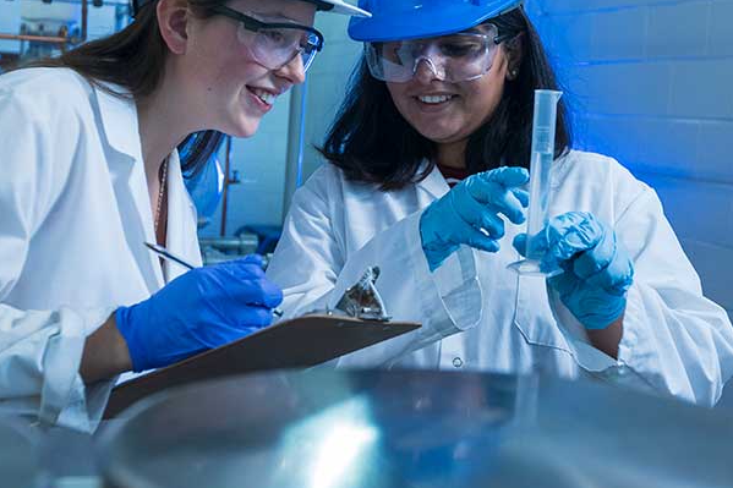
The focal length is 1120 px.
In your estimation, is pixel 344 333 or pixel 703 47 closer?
pixel 344 333

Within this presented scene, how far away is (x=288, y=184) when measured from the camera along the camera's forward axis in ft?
13.0

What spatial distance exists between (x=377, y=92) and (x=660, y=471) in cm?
172

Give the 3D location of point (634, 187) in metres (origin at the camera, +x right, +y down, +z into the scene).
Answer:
(0.48, -0.10, 1.99)

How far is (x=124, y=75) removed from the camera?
1.57 meters

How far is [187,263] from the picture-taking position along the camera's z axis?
62.0 inches

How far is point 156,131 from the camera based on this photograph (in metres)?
1.61

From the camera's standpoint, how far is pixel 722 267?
8.60 ft

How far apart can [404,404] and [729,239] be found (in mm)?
2300

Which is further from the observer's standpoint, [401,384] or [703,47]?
[703,47]

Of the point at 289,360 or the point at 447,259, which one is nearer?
the point at 289,360

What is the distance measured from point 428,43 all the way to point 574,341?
1.86ft

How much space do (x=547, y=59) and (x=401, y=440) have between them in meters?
1.75

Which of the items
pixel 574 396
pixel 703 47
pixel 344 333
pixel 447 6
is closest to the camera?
pixel 574 396

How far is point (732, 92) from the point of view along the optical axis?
8.41ft

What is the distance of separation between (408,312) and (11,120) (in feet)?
2.15

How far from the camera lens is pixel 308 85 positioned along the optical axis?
18.4 feet

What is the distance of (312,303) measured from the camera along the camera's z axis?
71.3 inches

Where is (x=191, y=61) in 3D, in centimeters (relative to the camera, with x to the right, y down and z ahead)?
(-24, -25, 156)

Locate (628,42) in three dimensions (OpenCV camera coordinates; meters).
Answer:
(0.71, -0.55, 2.99)

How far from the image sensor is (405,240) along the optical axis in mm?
1748

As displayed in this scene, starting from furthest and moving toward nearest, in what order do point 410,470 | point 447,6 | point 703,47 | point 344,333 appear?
point 703,47, point 447,6, point 344,333, point 410,470

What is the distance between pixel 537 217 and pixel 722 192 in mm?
1253
